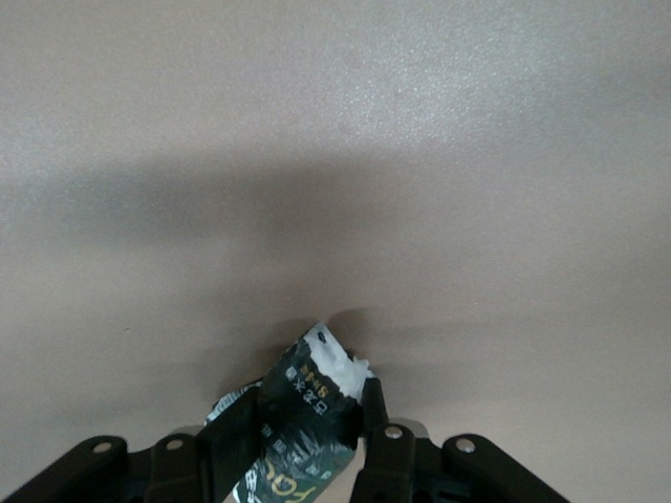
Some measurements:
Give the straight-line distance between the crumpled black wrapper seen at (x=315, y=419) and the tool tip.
about 36 millimeters

